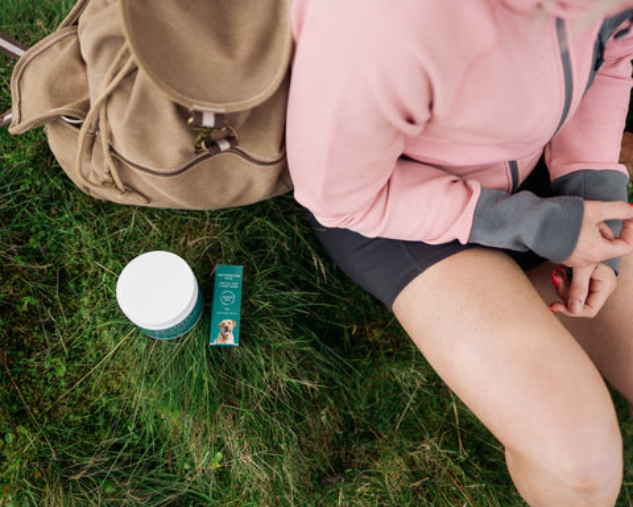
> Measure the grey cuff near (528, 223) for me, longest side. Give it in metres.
It's 0.107m long.
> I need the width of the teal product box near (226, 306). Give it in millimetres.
Close to 35mm.
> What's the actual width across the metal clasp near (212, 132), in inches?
Around 1.4in, I'd say.
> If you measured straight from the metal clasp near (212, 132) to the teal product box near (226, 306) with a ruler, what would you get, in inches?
My estimate is 11.4in.
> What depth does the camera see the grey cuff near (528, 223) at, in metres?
About 0.669m.
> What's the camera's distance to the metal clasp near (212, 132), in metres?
Estimated at 0.607m.
